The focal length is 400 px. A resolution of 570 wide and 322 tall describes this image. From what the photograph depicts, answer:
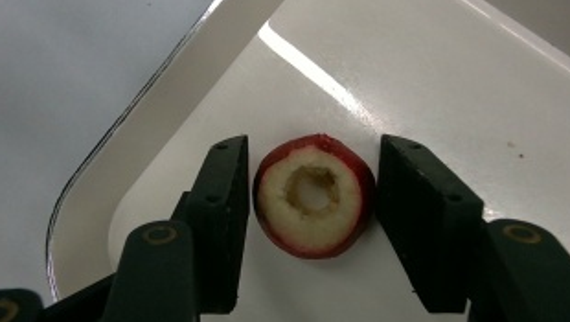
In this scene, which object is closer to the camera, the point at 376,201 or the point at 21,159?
the point at 376,201

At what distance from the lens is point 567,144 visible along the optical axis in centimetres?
10.6

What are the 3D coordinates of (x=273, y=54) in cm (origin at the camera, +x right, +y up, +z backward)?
(-0.4, 3.3, -12.1)

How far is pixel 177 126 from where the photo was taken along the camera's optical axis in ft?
0.405

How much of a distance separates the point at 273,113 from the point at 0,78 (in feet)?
0.331

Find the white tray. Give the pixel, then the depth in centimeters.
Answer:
[166, 140], 12.4 centimeters

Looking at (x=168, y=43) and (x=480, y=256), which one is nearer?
(x=480, y=256)

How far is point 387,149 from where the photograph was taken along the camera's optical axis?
9.0 cm

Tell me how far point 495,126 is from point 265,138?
0.211 ft

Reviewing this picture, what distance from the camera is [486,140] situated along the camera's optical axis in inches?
4.32

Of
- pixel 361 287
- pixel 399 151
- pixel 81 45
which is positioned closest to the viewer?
pixel 399 151

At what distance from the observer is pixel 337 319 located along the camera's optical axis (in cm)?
11.3

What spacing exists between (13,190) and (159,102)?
0.216ft

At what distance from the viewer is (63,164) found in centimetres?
13.2

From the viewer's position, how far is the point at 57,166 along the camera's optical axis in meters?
0.133

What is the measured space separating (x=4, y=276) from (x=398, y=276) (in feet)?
0.416

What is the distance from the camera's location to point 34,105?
0.445ft

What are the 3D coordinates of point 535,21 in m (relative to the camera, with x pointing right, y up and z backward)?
(0.067, 0.038, -0.106)
